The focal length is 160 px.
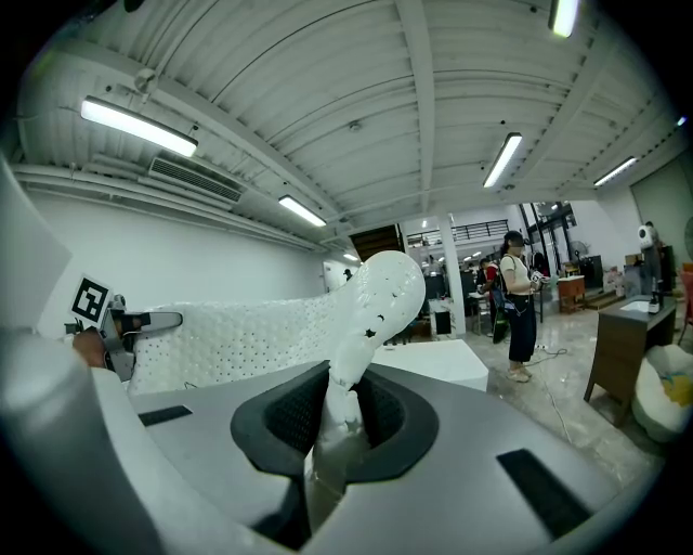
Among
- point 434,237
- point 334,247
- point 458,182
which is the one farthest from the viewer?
point 334,247

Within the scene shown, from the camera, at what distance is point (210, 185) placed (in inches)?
60.69

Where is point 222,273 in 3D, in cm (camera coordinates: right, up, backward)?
(-204.6, 11.1, -237.2)

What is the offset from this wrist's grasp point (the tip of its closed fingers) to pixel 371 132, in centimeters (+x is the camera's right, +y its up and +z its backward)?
(30.4, 169.2, -134.5)

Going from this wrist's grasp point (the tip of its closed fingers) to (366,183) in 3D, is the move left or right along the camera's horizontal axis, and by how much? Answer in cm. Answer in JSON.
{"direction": "right", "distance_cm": 35.6}

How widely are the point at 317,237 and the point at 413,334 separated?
342.1 centimetres

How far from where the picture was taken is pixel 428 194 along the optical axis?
2.548 metres

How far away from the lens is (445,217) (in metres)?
3.110

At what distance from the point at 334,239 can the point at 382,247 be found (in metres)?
1.399

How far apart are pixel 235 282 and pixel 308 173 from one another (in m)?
2.143

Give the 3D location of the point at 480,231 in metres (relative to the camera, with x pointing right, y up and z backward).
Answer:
(3.953, 1.432, -3.912)

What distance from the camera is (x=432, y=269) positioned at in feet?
12.982

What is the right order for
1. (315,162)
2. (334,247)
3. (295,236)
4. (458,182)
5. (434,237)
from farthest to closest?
1. (334,247)
2. (434,237)
3. (295,236)
4. (458,182)
5. (315,162)

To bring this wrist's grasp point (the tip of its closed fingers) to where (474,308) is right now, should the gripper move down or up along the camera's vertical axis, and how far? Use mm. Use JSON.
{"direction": "down", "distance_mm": 570}

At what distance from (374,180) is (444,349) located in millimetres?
2503

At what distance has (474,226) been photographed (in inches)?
157.85

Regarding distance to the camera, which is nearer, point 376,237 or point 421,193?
point 421,193

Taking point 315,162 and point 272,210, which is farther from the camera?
point 272,210

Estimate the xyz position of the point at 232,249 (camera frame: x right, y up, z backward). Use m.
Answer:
(-2.016, 0.545, -2.576)

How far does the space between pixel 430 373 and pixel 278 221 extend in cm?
358.7

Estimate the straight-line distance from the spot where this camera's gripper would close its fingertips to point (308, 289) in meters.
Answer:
4.484

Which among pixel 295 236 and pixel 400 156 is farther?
pixel 295 236

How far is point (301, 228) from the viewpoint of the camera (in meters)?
3.824

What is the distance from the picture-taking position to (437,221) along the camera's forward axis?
319.2cm

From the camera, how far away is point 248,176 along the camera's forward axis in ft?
5.881

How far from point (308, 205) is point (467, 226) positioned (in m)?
4.458

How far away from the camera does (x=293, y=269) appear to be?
4038 mm
